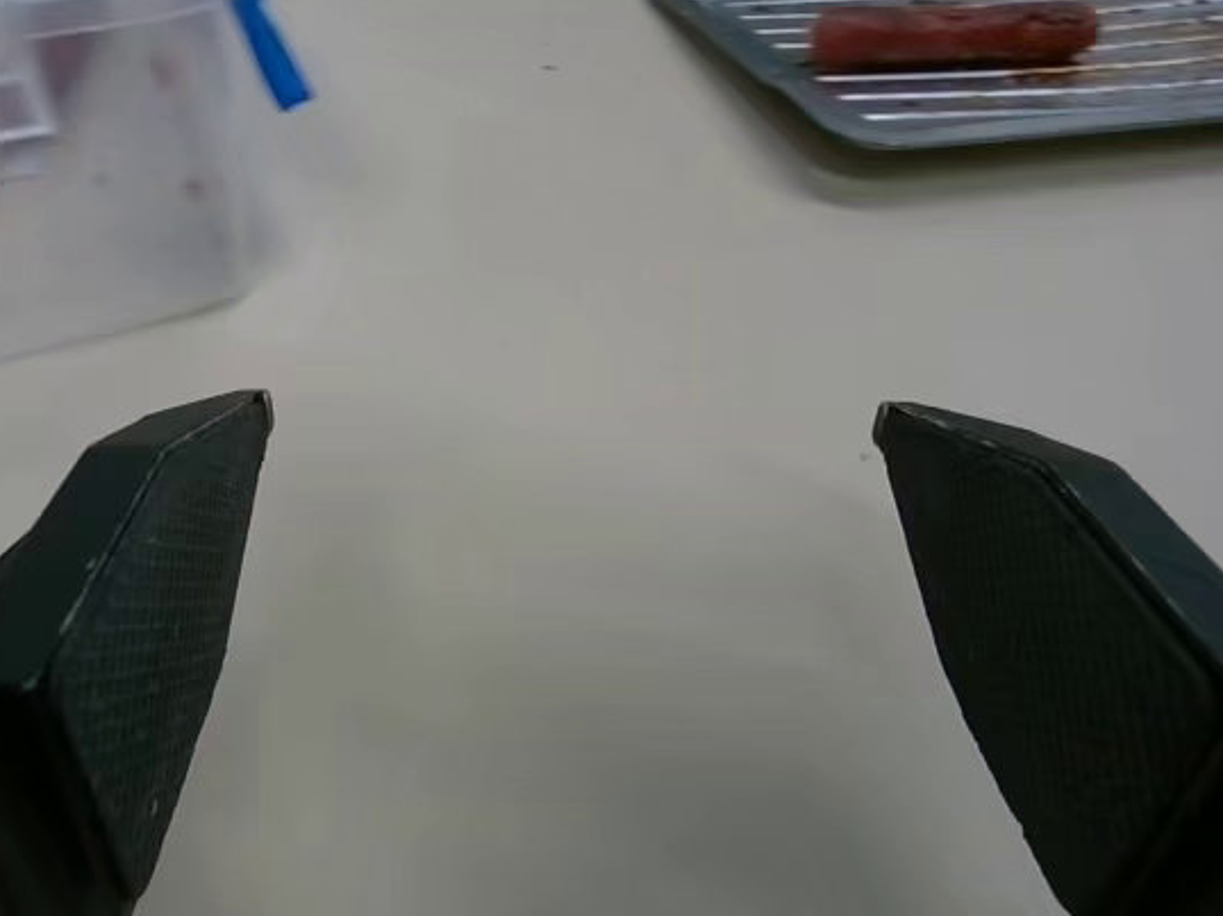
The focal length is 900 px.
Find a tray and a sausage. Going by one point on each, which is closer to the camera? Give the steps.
Tray: pixel (742, 7), depth ≈ 29.5 cm
Sausage: pixel (955, 35), depth ≈ 25.4 cm
Compare the depths: 25.4 < 29.5
Closer to the camera: sausage
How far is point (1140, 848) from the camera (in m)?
0.060
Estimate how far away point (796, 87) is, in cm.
23.9
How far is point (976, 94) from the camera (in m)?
0.246
